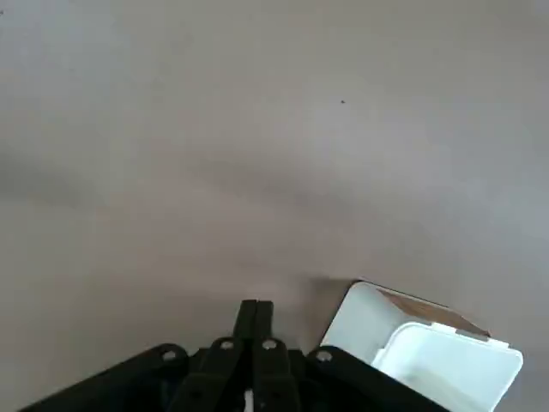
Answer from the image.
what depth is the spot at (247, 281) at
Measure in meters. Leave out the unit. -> 0.384
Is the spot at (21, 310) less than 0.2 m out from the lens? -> No.
